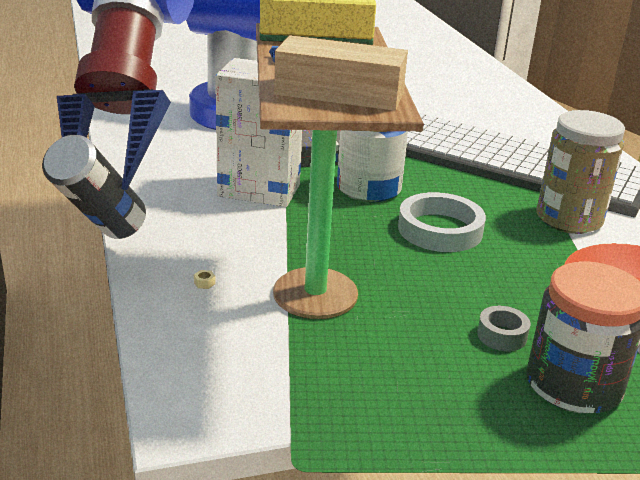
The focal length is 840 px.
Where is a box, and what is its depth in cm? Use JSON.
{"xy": [251, 148], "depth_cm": 98.4}
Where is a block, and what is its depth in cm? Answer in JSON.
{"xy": [340, 72], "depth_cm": 64.5}
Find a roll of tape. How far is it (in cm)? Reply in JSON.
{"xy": [436, 235], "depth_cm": 93.2}
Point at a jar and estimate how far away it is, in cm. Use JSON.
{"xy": [586, 337], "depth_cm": 67.6}
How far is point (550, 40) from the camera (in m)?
3.659
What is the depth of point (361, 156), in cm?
100.1
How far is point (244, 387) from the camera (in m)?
0.729
